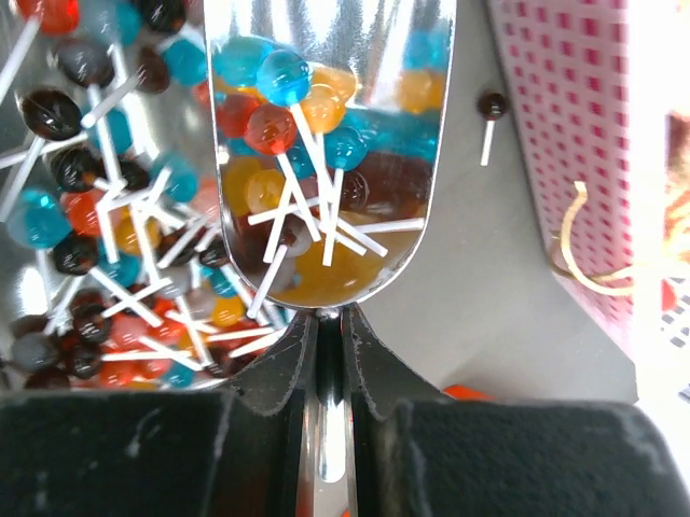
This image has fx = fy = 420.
Looking through the camera, the spot at <481, 232> is about 27.5 centimeters away.
The shiny metal scoop at <323, 30> and the spot at <481, 232> are 19.4 centimeters apart.
Measured in 3D, the distance from the spot at <610, 29> to the spot at <537, 153> is 10.7 centimeters.
The estimated depth of the shiny metal scoop at <323, 30> from the camera is 11.1 centimeters.
Looking at the spot at <233, 123> and the spot at <546, 249>, the camera sits closer to the spot at <233, 123>.
